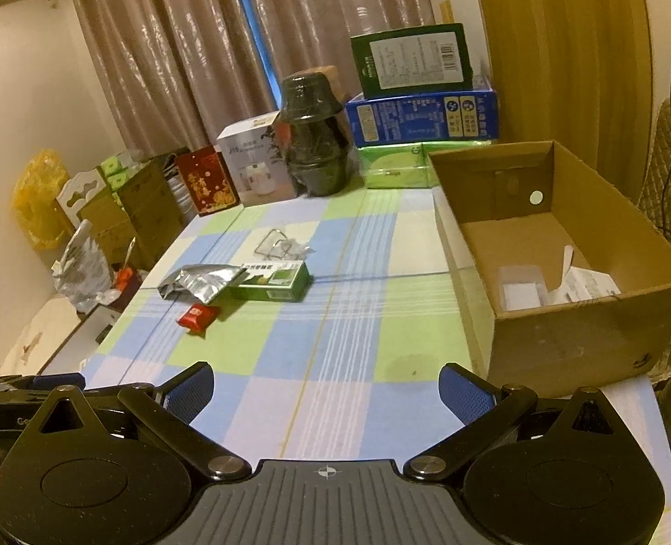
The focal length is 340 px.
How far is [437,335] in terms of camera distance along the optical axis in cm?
38.2

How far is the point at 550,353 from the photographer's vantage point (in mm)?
231

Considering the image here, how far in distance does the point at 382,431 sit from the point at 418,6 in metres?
1.580

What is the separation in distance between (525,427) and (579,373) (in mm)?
249

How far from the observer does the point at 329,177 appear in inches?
27.39

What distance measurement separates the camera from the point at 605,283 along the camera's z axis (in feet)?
1.047

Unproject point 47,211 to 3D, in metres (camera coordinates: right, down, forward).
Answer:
(-1.326, -0.297, 1.171)

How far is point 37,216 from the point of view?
114.6 centimetres

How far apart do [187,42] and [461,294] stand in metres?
1.757

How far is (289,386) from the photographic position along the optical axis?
1.216 ft

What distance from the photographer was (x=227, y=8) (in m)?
1.231

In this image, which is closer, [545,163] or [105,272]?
[545,163]

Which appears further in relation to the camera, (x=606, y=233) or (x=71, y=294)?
(x=71, y=294)

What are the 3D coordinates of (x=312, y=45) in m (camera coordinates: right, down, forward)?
(-0.099, -1.050, 1.354)

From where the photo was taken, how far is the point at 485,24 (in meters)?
0.572

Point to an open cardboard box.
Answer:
(558, 332)

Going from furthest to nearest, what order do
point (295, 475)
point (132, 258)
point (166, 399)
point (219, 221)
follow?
point (132, 258) > point (219, 221) > point (166, 399) > point (295, 475)

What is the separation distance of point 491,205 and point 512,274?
141 millimetres
